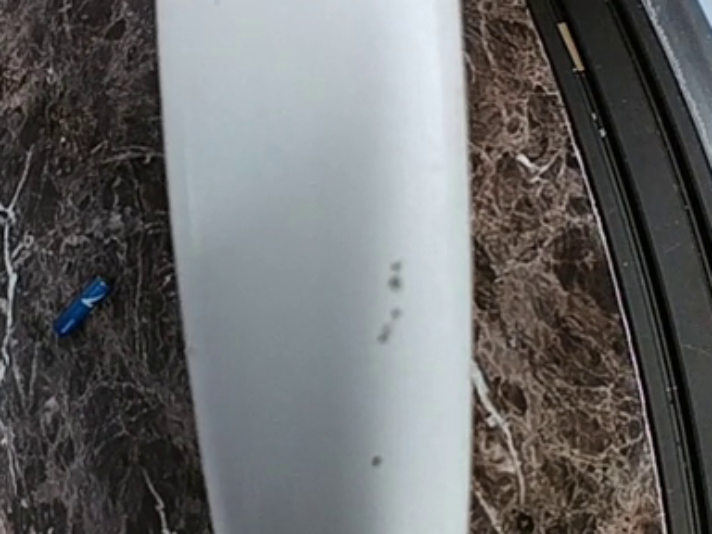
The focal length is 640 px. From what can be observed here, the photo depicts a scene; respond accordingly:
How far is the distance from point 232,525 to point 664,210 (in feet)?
0.843

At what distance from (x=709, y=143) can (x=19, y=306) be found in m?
0.384

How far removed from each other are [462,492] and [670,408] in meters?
0.223

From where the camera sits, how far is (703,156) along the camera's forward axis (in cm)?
26.2

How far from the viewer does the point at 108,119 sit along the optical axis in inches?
14.05

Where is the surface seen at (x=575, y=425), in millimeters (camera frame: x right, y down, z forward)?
(94, 67, 255)

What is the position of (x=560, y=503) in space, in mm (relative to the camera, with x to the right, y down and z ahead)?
(88, 100, 249)

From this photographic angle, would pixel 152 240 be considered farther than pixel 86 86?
No

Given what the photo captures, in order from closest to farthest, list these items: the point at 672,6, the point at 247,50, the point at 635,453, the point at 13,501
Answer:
the point at 247,50 → the point at 635,453 → the point at 672,6 → the point at 13,501

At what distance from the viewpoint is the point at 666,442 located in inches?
9.55

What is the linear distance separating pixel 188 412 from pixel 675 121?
0.275 meters

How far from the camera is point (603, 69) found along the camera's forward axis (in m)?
0.284

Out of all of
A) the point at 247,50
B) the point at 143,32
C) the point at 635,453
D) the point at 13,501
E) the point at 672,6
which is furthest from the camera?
the point at 143,32

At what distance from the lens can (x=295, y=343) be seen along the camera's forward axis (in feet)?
0.193

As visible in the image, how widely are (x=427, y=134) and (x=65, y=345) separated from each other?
32.8 centimetres

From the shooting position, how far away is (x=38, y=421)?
326 millimetres

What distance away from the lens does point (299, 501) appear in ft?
0.202

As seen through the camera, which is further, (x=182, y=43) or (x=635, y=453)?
(x=635, y=453)

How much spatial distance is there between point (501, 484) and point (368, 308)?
0.745 feet

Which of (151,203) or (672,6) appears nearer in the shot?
(672,6)

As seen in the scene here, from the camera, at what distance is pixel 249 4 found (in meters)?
0.053

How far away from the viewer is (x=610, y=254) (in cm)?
26.7

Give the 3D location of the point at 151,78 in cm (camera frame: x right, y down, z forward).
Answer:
(-12.1, -11.3, 35.5)
